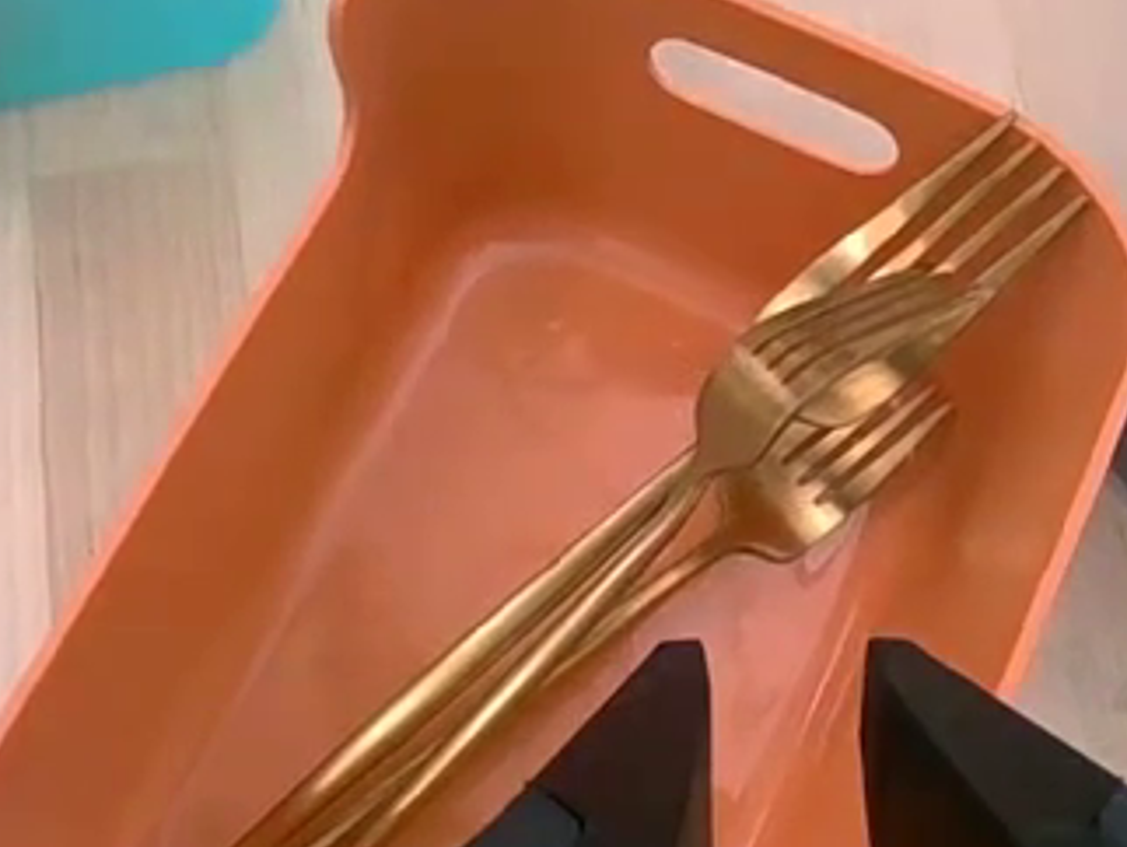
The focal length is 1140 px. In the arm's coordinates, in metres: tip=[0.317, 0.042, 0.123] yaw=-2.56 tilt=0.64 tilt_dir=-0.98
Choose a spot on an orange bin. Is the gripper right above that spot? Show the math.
Orange bin: pixel (428, 110)
Where the gripper would land: (721, 791)
Gap right in the picture ≈ -0.058 m
Gap up in the picture ≈ 0.123 m
Picture right, in the arm's axes = (cos(yaw), sin(yaw)) = (cos(-2.56), sin(-2.56)) = (-0.836, -0.549)
Picture up, in the arm's axes = (-sin(yaw), cos(yaw)) = (0.549, -0.836)
Move = gap right × picture right + gap up × picture up = -0.058 × (-0.836, -0.549) + 0.123 × (0.549, -0.836) = (0.116, -0.071) m
Target = tip + move = (0.317, 0.042) + (0.116, -0.071) = (0.433, -0.029) m
Length of the move = √(0.116² + (-0.071)²) = 0.136 m
Lined up (within 0.02 m)? 0.136 ≥ 0.02, so no
